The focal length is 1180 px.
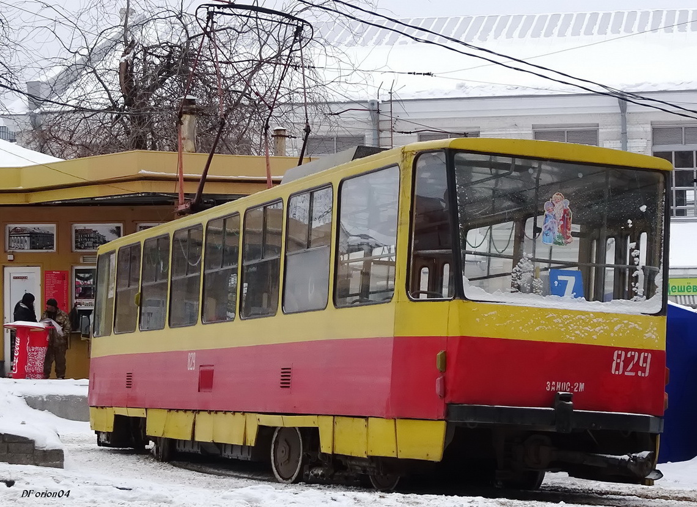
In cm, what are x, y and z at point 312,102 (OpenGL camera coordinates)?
(-79, 330, -2570)

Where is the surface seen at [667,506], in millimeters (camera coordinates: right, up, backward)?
(2526, -2008, -9336)

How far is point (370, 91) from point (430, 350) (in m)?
23.4

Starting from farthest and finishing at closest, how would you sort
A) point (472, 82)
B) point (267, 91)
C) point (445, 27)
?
point (445, 27) → point (472, 82) → point (267, 91)

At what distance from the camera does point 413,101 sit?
29.7 m

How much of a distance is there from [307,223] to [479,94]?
66.7 feet

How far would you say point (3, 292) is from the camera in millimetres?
22969

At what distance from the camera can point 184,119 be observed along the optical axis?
22.4m

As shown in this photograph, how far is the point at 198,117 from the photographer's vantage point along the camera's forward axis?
89.9ft

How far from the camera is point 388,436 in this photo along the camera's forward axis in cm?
858

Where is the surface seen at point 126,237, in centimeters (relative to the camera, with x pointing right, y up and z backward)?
(-284, 20, -1509)

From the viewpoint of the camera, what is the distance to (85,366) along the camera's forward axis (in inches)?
916

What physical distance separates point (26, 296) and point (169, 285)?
997 cm

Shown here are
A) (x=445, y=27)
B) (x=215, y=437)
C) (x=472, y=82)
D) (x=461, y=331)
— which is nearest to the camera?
(x=461, y=331)

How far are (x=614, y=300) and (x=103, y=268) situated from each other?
906 cm

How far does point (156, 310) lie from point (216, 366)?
2112mm

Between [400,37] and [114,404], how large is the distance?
2156 centimetres

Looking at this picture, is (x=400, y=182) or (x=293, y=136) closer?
(x=400, y=182)

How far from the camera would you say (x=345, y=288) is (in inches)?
369

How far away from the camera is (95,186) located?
69.9 ft

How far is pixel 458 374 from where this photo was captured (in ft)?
26.9

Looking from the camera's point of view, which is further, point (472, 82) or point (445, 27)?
point (445, 27)
